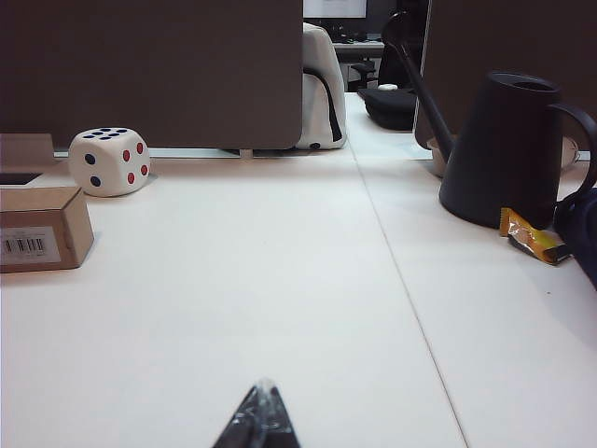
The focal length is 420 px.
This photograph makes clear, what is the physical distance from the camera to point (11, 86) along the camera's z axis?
696mm

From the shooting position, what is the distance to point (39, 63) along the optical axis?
2.233 feet

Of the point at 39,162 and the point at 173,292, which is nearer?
the point at 173,292

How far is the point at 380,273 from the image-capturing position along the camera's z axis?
1.443 feet

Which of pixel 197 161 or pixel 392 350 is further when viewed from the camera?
pixel 197 161

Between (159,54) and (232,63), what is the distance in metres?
0.115

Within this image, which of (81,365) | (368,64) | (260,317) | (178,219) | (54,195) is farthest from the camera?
(368,64)

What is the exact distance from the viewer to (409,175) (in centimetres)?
70.7

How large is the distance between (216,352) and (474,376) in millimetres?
197

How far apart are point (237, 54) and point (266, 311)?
467mm

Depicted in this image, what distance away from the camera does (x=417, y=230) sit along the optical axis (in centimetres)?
53.1

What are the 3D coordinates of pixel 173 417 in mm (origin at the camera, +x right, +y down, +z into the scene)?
(-86, 129, 281)

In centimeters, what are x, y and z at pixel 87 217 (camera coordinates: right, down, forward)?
(-24.1, -0.6, 47.4)

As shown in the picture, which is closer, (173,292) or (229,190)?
(173,292)

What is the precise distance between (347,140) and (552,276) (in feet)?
1.766

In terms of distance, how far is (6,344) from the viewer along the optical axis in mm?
338

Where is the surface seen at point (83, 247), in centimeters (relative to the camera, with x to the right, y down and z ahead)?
(-23.6, 2.7, 45.6)

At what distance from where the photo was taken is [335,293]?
16.06 inches

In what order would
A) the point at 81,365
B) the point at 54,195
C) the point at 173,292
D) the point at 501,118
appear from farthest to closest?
the point at 501,118 > the point at 54,195 > the point at 173,292 > the point at 81,365

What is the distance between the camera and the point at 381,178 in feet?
2.269

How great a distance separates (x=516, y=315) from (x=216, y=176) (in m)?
0.478

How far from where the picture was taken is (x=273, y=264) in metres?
0.453

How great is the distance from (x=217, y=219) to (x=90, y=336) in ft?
0.750
